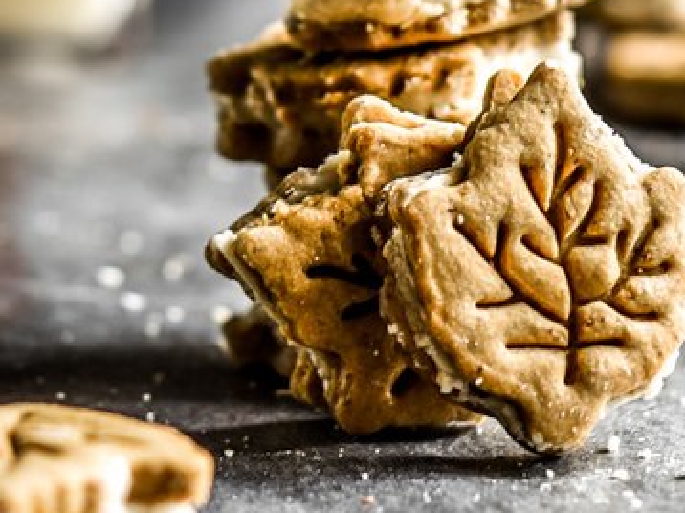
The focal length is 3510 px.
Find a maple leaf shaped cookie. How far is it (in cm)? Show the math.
Position in the image: (542, 265)
Opposite edges: (530, 77), (553, 448)
Size in the image = √((553 − 530)² + (448 − 77)²) = 372 px
Physical size ≈ 6.0 cm
Depth = focal length × physical size ÷ size in the image = 3510 × 6.0 ÷ 372 = 56.6 cm
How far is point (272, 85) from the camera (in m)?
0.606
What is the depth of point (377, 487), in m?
0.563
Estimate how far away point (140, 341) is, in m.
0.641
